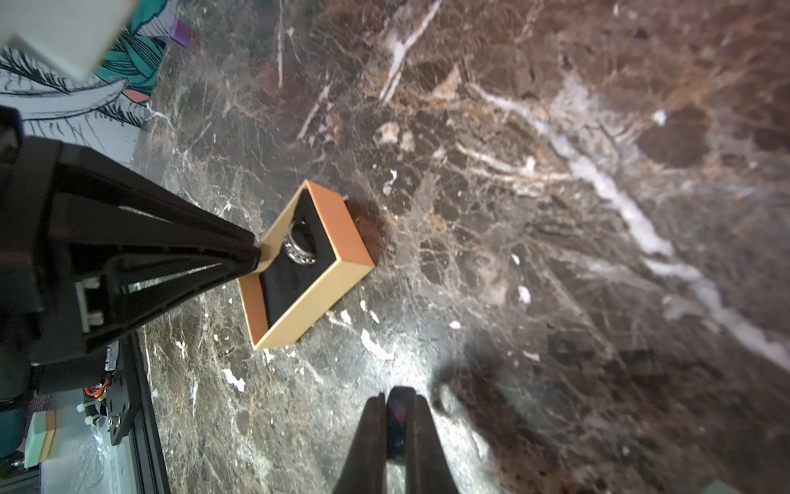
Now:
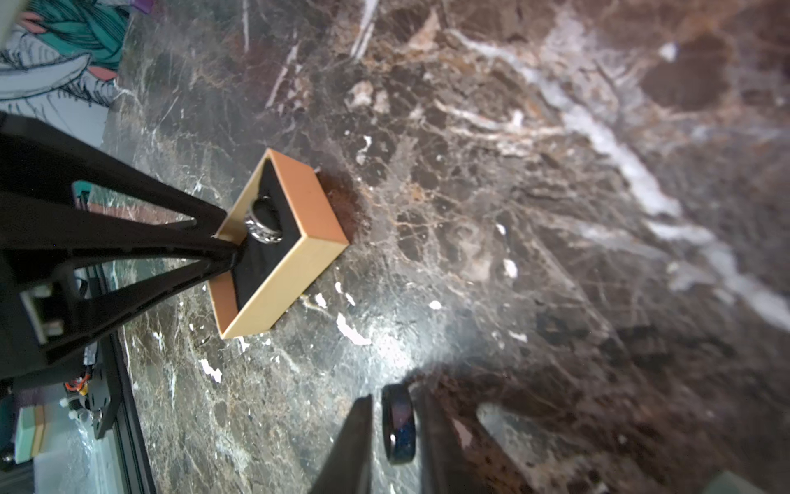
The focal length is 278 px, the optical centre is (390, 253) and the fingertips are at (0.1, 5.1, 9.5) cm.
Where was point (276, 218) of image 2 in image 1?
[310, 242]
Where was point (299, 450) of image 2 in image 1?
[321, 458]
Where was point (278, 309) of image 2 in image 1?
[306, 324]
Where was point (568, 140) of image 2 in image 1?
[575, 185]
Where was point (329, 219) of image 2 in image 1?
[358, 243]
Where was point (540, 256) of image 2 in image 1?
[550, 285]
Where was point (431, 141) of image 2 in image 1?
[452, 179]
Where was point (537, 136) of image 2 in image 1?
[547, 180]
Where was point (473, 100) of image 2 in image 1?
[491, 145]
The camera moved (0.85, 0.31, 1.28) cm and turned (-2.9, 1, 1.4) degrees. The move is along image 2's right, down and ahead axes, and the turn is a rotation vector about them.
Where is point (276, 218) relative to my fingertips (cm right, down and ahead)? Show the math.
Same point in image 1: (310, 242)
Lens distortion: small
With the camera's turn undone = (310, 242) rotated by (2.9, -1, -1.4) degrees = (304, 230)
Shift in x = 304 − 276 = 28 px
Pixels from centre = 304 − 390 = -86 px
Depth = (focal length × move right − pixels from centre × move ahead) / shift = (278 × 0.85 − (-86) × 1.28) / 28 = (236.3 − (-110.08)) / 28 = 346.38 / 28 = 12.4 cm
Right of the camera = (x − centre x) × depth / focal length = (276 − 390) × 12.4 / 278 = -5.1 cm
Down from the camera = (y − centre y) × depth / focal length = (218 − 253) × 12.4 / 278 = -1.6 cm
From the fingertips = (right, down, depth) − fingertips = (-5.1, -1.6, 12.4) − (0.1, 5.1, 9.5) = (-5.2, -6.7, 2.9) cm
Between the fingers? no
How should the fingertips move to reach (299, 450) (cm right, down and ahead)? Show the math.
Same point in image 1: (321, 458)
Lens distortion: small
With the camera's turn undone = (321, 458) rotated by (2.9, -1, -1.4) degrees = (323, 439)
Shift in x = 323 − 299 = 24 px
Pixels from centre = 323 − 390 = -67 px
Depth = (focal length × move right − pixels from centre × move ahead) / shift = (278 × 0.85 − (-67) × 1.28) / 24 = (236.3 − (-85.76)) / 24 = 322.06 / 24 = 13.4 cm
Right of the camera ≈ -4.4 cm
Down from the camera ≈ 8.8 cm
From the fingertips = (right, down, depth) − fingertips = (-4.4, 8.8, 13.4) − (0.1, 5.1, 9.5) = (-4.5, 3.7, 3.9) cm
Between the fingers? no
